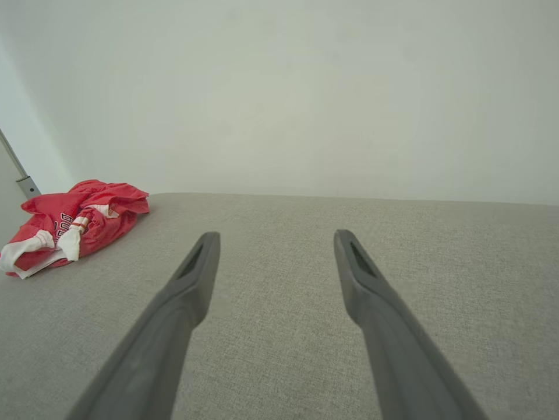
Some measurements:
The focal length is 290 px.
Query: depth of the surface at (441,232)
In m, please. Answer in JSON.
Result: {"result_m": 0.306}
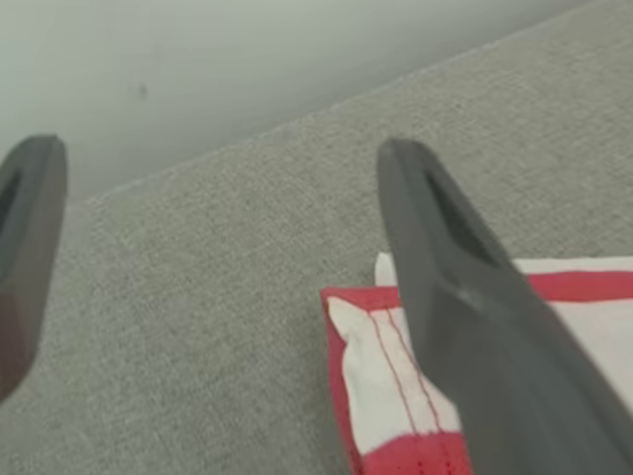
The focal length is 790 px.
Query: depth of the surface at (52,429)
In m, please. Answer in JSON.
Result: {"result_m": 0.179}
